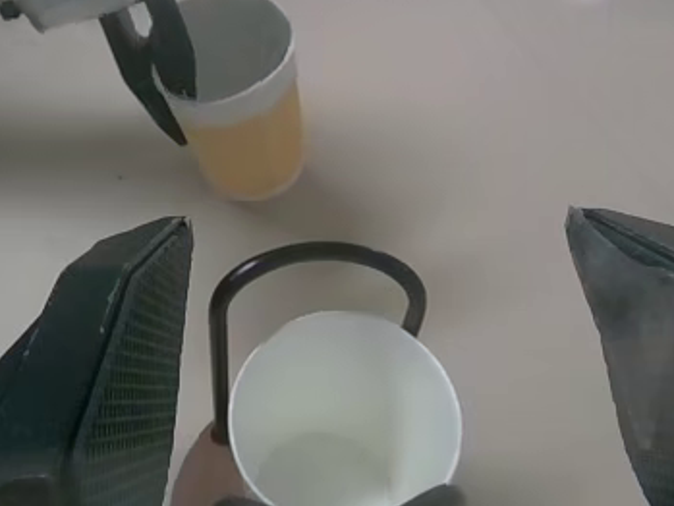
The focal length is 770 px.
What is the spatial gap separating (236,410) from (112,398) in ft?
0.600

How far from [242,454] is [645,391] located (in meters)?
0.182

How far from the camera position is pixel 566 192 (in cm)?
43.1

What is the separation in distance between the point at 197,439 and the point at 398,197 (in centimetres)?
16.7

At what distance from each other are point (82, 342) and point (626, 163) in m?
0.430

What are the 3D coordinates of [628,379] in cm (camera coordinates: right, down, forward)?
(3.3, 1.4, 8.8)

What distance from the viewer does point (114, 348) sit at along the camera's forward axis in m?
0.070

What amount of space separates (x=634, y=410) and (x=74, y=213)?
1.142ft

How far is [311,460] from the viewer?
324mm

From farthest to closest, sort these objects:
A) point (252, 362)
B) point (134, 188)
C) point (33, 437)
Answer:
1. point (134, 188)
2. point (252, 362)
3. point (33, 437)

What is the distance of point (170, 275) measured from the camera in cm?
9.1

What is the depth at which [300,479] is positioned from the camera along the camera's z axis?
31.8 cm

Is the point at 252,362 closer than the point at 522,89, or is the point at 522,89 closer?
the point at 252,362

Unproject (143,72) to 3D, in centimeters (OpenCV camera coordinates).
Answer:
(-8.7, -8.1, 33.5)

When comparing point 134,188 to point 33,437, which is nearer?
point 33,437

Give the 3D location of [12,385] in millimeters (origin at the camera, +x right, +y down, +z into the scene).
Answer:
(-28, 11, 66)

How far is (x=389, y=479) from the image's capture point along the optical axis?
323 mm

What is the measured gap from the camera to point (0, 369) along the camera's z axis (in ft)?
0.223

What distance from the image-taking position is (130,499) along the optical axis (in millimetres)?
75

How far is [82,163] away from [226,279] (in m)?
0.201

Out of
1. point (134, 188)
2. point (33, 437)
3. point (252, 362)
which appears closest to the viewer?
point (33, 437)

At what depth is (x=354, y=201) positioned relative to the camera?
1.333 feet
